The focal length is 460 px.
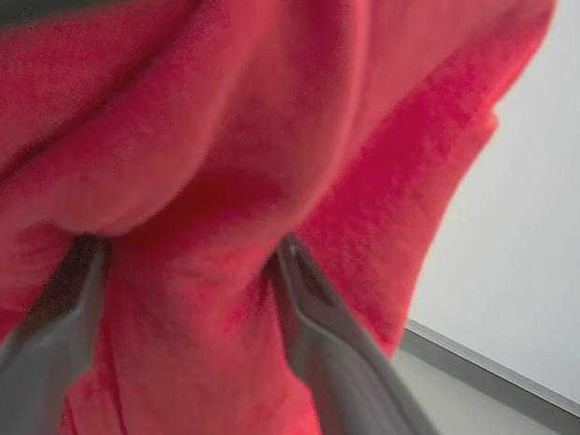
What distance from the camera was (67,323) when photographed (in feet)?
0.249

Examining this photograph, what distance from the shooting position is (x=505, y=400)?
0.782m

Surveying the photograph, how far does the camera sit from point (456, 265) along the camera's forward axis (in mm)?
688

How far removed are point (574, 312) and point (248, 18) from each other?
0.697 metres

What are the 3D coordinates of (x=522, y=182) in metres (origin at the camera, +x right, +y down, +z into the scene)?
(0.264, -0.042, 0.613)

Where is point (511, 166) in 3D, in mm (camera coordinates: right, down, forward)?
(252, -61, 610)

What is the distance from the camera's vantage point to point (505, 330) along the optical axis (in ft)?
2.300

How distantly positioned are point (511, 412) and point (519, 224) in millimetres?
310

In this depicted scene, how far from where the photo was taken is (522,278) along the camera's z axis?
662 millimetres

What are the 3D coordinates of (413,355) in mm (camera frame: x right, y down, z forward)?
(190, 220, 807)

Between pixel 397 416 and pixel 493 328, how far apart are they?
69.3cm

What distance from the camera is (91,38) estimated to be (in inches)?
2.46

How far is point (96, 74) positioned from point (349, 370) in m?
0.062

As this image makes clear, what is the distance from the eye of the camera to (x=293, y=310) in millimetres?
91

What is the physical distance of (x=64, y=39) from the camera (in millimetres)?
61

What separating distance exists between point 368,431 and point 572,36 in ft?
1.897

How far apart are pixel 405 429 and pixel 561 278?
65.0 cm

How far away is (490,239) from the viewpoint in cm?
65.7
